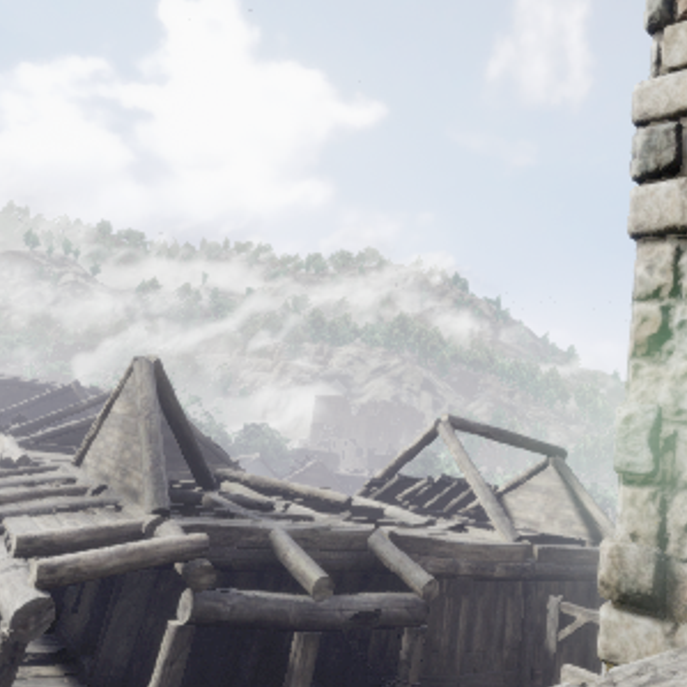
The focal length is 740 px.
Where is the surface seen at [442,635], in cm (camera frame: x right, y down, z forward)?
(246, 667, 1755)

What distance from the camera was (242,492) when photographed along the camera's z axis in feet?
74.6

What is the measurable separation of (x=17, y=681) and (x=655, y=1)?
15.6 meters

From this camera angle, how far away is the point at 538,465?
25.6m

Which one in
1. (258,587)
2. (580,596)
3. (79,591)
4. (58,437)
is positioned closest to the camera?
(258,587)

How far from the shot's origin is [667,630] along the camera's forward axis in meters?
4.29

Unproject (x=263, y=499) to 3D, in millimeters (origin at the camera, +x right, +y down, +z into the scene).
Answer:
(-1913, 4086, 20992)

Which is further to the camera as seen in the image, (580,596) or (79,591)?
(580,596)

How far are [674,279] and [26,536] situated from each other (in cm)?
1273

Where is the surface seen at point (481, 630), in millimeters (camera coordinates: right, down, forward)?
(3478, 6840, 18073)

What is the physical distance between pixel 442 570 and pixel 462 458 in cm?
501

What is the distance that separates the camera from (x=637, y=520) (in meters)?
4.59

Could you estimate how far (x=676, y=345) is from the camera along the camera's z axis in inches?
179

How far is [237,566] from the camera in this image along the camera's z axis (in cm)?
1543

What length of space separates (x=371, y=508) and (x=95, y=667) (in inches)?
424

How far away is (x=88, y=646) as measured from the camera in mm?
16234

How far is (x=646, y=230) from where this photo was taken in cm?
481

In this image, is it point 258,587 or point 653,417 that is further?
point 258,587

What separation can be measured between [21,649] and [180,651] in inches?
86.2

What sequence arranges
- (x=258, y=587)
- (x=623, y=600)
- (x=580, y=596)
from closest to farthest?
(x=623, y=600)
(x=258, y=587)
(x=580, y=596)

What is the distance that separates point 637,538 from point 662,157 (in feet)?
8.51

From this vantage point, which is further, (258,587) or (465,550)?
(465,550)

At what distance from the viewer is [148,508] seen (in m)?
15.5
